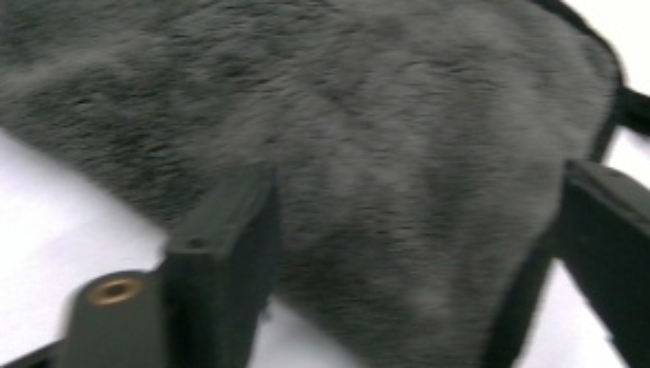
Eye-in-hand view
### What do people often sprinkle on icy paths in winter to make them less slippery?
Salt or grit

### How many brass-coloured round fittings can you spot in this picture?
I can see one, near the bottom left.

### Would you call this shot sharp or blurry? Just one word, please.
Blurry

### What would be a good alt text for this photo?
A fuzzy dark grey piece of fabric with black edging lies on a white surface between dark gripper fingers.

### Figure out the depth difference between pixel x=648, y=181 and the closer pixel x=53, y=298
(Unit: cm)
3 centimetres

